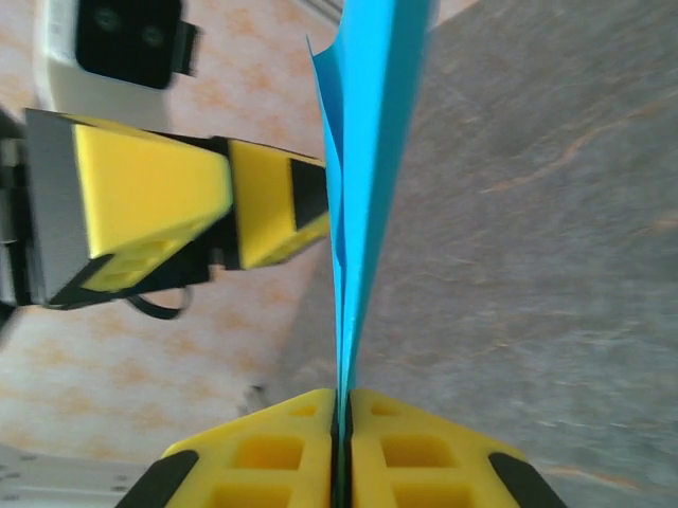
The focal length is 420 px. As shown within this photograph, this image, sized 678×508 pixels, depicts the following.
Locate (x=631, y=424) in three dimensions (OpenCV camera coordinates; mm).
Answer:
(175, 106, 248)

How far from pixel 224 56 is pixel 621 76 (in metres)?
0.609

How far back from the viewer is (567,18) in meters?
0.431

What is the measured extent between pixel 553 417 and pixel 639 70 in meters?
0.285

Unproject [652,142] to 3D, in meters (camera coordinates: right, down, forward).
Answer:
(0.228, -0.080, 0.302)

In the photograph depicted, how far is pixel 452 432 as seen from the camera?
0.230 ft

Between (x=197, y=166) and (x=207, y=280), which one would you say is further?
(x=207, y=280)

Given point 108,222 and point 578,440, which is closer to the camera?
point 108,222

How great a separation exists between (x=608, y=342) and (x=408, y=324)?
218 mm

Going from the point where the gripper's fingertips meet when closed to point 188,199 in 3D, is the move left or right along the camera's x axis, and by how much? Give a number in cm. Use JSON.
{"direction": "left", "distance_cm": 4.1}

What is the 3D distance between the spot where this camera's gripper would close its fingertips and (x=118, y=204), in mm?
76

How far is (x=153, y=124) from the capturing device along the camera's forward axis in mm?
182

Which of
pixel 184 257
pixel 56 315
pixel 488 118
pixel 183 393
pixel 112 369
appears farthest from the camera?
pixel 183 393

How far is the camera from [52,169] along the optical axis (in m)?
0.114

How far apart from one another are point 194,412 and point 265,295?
9.75 inches

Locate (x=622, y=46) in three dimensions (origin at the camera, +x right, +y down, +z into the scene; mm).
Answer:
(244, -179, 358)

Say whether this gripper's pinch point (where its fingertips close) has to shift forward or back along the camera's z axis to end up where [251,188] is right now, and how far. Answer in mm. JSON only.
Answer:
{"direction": "forward", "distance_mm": 80}

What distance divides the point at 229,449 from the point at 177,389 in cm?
76.2

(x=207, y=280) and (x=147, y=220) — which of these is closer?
(x=147, y=220)

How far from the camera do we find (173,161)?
0.355ft

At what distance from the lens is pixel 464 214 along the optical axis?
453 mm

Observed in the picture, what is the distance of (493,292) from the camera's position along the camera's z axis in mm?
378

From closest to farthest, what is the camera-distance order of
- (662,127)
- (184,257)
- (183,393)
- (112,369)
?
(184,257), (662,127), (112,369), (183,393)

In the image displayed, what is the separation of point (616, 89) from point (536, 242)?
0.474ft

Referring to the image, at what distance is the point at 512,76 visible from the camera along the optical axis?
18.58 inches

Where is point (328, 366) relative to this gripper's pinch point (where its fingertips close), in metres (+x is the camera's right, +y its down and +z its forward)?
(-0.021, 0.128, 0.487)

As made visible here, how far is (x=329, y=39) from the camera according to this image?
0.795 metres
